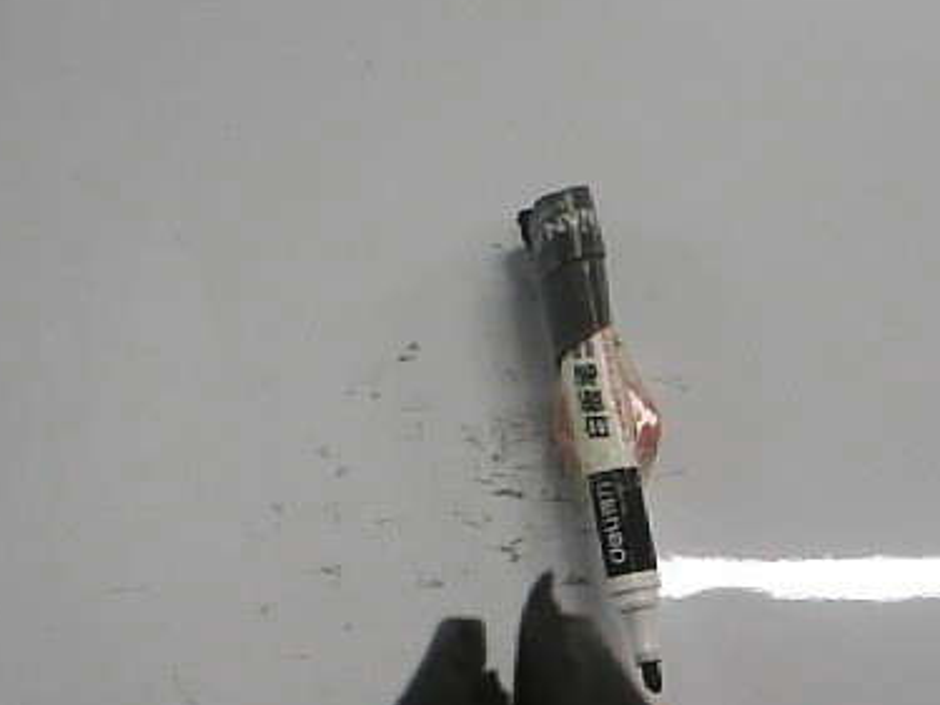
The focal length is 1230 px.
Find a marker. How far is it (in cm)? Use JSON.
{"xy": [607, 407], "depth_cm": 32.6}
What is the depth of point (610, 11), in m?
0.374
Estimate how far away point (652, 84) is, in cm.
37.0
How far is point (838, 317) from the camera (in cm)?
35.9
